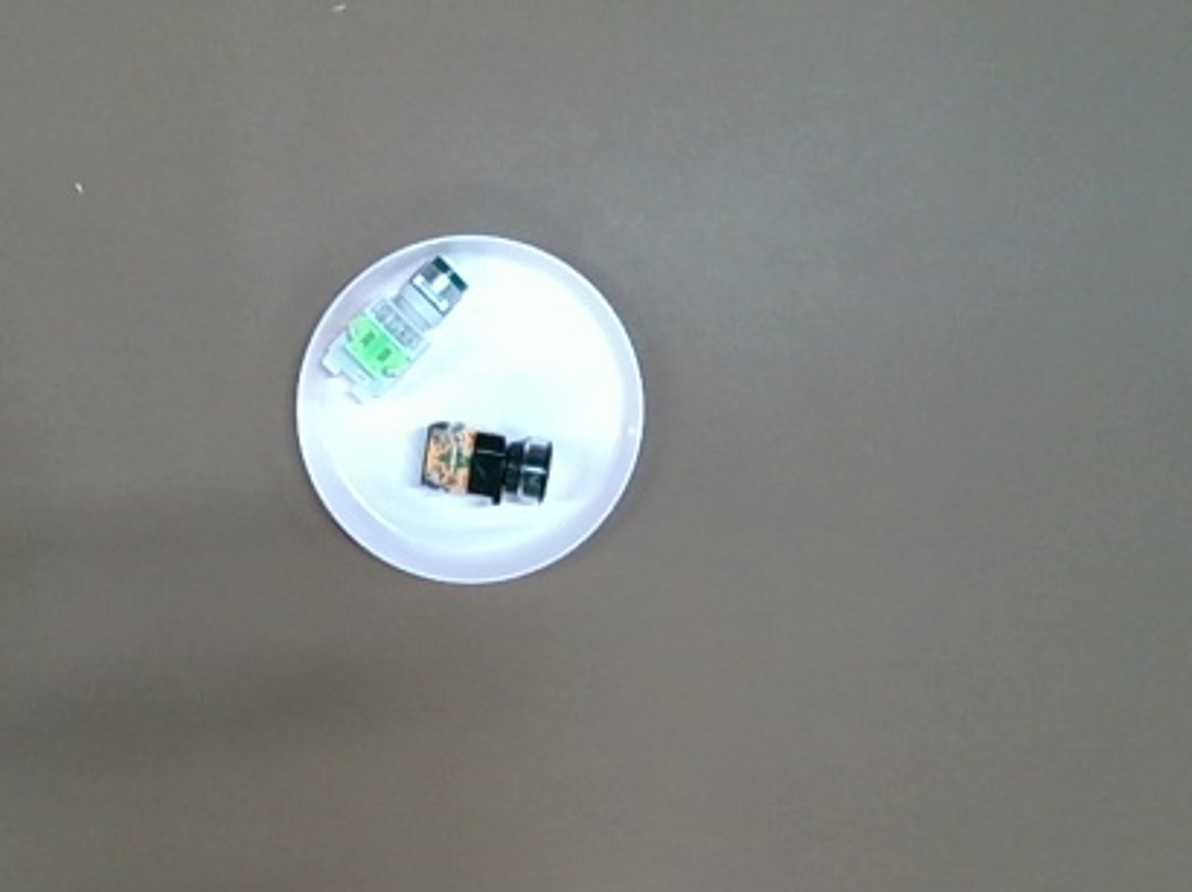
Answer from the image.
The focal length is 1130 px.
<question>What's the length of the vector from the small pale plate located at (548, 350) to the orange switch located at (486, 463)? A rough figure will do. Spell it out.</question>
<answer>Seven centimetres</answer>
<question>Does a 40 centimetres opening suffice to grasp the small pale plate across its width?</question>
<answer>Yes</answer>
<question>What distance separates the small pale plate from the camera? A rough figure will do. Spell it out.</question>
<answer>Sixty-one centimetres</answer>
